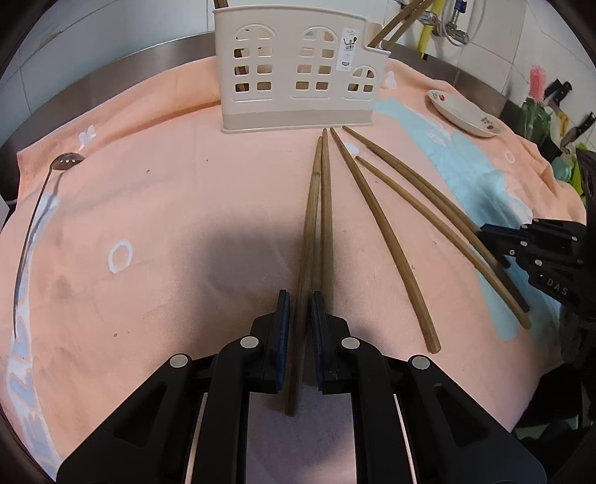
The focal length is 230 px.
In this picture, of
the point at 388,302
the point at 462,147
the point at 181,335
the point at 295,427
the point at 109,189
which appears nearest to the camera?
the point at 295,427

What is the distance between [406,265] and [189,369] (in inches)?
5.46

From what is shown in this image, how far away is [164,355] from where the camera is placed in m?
0.10

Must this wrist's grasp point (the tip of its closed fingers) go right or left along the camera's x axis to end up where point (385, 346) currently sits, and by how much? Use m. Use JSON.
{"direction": "right", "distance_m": 0.049}

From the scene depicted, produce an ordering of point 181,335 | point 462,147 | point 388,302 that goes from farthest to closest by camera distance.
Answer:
point 462,147 → point 388,302 → point 181,335

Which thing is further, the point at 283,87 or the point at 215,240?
the point at 283,87

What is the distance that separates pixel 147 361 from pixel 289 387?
81mm

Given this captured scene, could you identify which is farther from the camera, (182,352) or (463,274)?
(463,274)

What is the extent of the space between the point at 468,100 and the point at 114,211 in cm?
71.7

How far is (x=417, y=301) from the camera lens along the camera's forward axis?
12.9 centimetres

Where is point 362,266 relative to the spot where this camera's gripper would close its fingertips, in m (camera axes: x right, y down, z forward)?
(0.040, -0.018, 0.013)

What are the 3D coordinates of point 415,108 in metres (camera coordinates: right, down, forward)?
(0.226, -0.258, 0.351)

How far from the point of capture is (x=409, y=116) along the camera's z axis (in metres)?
0.32

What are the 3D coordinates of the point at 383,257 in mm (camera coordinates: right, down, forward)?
(57, 11, 148)

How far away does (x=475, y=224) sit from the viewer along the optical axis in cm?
17.6

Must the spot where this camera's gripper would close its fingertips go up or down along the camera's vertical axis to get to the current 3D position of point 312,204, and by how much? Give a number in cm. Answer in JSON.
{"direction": "up", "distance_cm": 6.1}

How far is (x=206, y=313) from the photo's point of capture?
0.12m

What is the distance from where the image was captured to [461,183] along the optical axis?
0.22 m

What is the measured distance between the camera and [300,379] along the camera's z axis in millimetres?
102

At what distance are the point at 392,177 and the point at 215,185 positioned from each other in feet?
0.53

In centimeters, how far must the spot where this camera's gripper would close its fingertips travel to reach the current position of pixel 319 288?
1.3

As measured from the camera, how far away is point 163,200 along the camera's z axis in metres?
0.16

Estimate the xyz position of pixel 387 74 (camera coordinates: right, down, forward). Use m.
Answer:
(0.179, -0.338, 0.352)

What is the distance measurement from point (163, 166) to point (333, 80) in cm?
19.5

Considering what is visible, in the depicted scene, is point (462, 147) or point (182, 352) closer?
point (182, 352)

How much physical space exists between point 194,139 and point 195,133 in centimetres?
1.6

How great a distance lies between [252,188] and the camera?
6.89 inches
